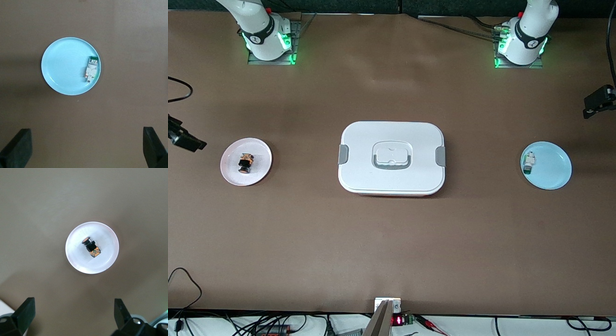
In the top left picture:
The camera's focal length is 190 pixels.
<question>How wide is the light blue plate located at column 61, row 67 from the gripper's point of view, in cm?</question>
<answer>19 centimetres</answer>
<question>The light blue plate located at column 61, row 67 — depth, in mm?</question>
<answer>603 millimetres</answer>
